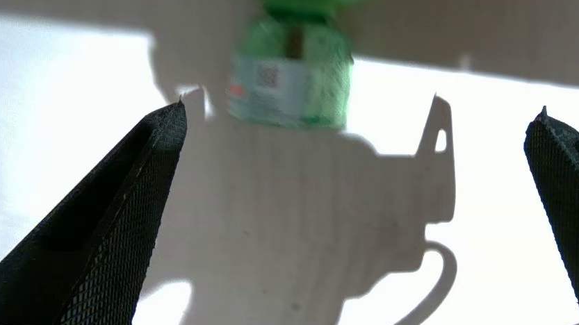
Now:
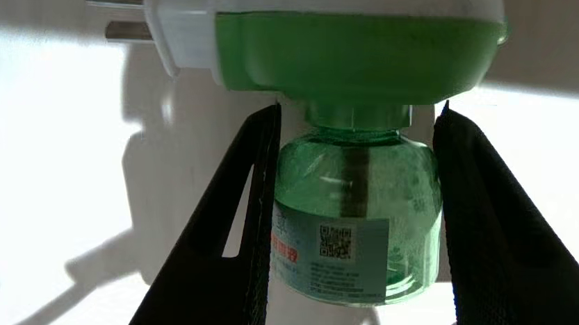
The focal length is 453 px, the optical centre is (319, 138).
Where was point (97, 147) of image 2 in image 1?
[112, 112]
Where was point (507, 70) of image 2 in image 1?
[424, 53]
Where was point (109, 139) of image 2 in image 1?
[121, 106]
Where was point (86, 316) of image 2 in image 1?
hidden
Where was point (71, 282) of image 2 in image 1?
hidden
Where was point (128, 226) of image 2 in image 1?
hidden
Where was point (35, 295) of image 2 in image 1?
hidden
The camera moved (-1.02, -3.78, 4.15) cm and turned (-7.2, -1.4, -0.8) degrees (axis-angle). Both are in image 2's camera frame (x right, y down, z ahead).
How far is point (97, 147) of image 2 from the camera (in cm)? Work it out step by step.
In image 1: (112, 112)
Lens distortion: small
Corrected for the turn = (112, 112) rotated by (7.2, 1.4, 0.8) degrees = (123, 52)
Shift in y = 52 - 147 = -95 px
Pixels from centre = 52 - 138 = -86 px
Depth = (focal length * move down - pixels from centre * move ahead) / shift = (453 * (-3.78) - (-86) * 4.15) / (-95) = (-1712.34 - (-356.9)) / (-95) = -1355.44 / (-95) = 14.3 cm
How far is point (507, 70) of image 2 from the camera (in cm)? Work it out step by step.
In image 1: (424, 53)
Lens distortion: small
Corrected for the turn = (424, 53) rotated by (7.2, 1.4, 0.8) degrees = (441, -7)
Shift in y = -7 - 70 = -77 px
Pixels from centre = -7 - 138 = -145 px
Depth = (focal length * move down - pixels from centre * move ahead) / shift = (453 * (-3.78) - (-145) * 4.15) / (-77) = (-1712.34 - (-601.75)) / (-77) = -1110.59 / (-77) = 14.4 cm
